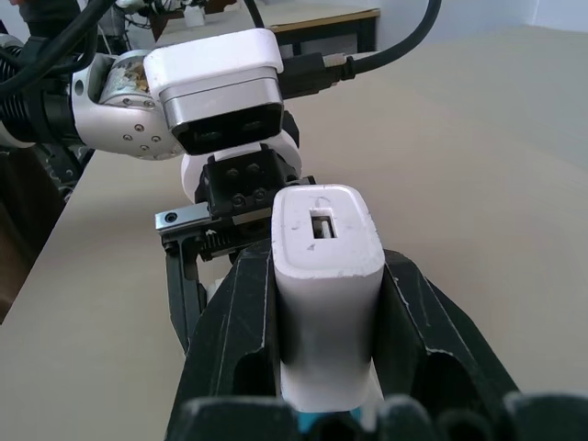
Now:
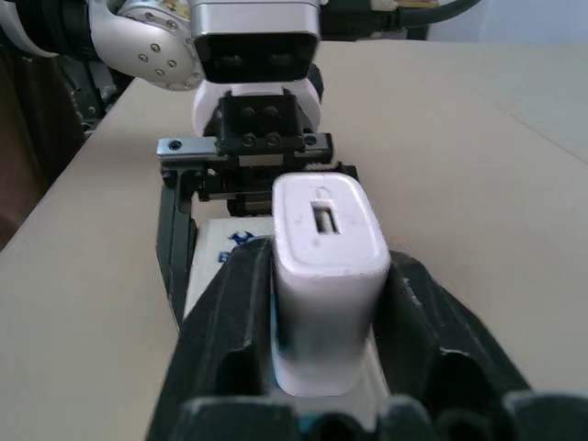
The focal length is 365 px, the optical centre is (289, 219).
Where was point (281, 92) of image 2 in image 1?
[260, 148]
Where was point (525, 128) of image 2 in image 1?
[487, 130]
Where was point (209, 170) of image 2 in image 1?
[207, 231]
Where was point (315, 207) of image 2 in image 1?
moved
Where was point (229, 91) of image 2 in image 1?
[212, 157]
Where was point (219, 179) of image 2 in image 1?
[217, 238]
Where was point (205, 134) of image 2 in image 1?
[196, 201]
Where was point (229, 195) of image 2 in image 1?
[230, 250]
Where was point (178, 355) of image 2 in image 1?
on the gripper
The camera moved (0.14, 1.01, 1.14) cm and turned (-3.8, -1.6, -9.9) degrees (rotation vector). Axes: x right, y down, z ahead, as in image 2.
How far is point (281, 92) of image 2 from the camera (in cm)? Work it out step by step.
Same point in image 1: (260, 148)
Lens distortion: small
Without the rotation = (260, 148) rotated by (3.8, 1.6, 9.9) degrees = (285, 120)
Shift in y = 120 - 92 = 28 px
Pixels from centre = 120 - 219 = -99 px
Depth = (focal length * move down - pixels from centre * move ahead) / shift = (365 * 1.01 - (-99) * 1.14) / 28 = (368.65 - (-112.86)) / 28 = 481.51 / 28 = 17.2 cm
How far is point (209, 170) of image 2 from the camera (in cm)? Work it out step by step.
Same point in image 1: (207, 231)
Lens distortion: small
Without the rotation = (207, 231) rotated by (3.8, 1.6, 9.9) degrees = (219, 194)
Shift in y = 194 - 170 = 24 px
Pixels from centre = 194 - 219 = -25 px
Depth = (focal length * move down - pixels from centre * move ahead) / shift = (365 * 1.01 - (-25) * 1.14) / 24 = (368.65 - (-28.5)) / 24 = 397.15 / 24 = 16.5 cm
